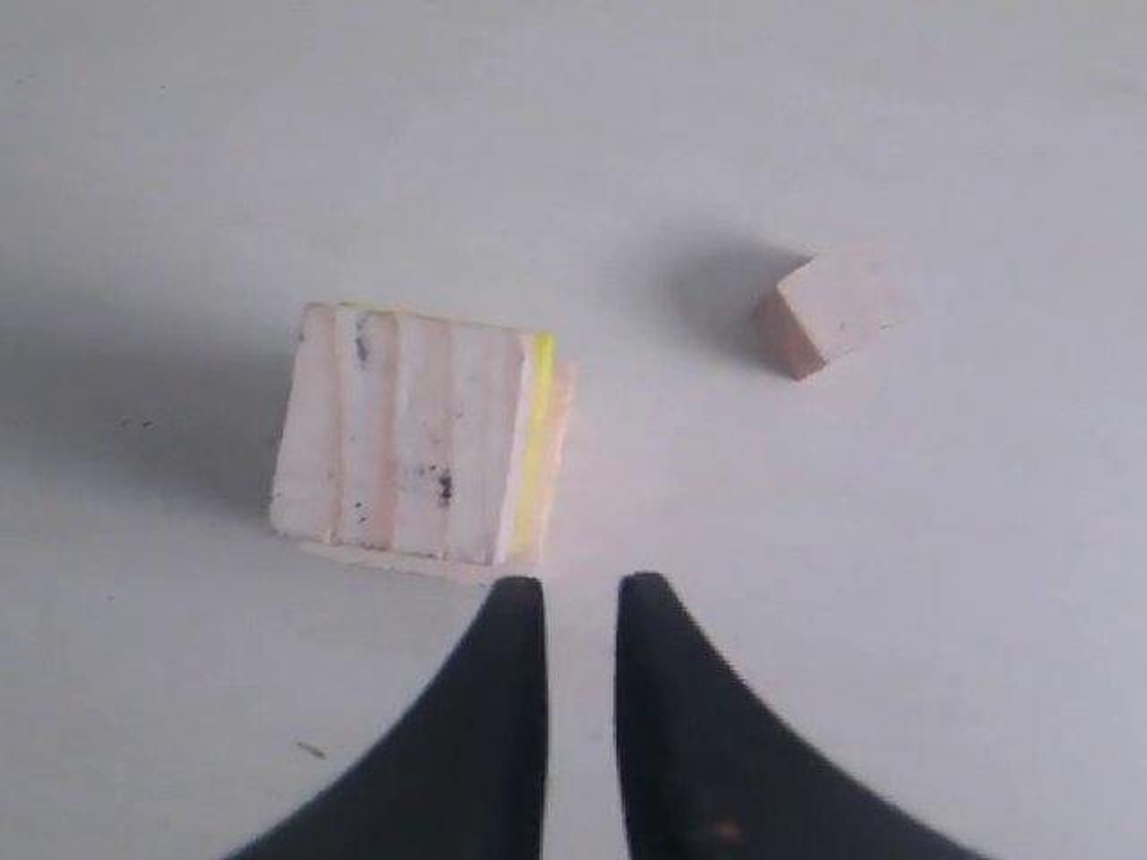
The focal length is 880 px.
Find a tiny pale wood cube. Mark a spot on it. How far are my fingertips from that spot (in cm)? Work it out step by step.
Where the fingertips would meet: at (582, 644), depth ≈ 12.0 cm
Tiny pale wood cube: at (837, 300), depth ≈ 34.9 cm
Ahead = object depth - fingertip depth = 34.9 - 12.0 = 22.9 cm
Right of the fingertips ≈ 10.4 cm
Down from the fingertips ≈ -7.2 cm
Distance = √(ahead² + right² + down²) = √(22.9² + 10.4² + (-7.2)²) = 26.2 cm
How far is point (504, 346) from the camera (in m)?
0.192
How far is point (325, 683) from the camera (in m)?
0.361
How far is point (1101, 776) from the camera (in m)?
0.362
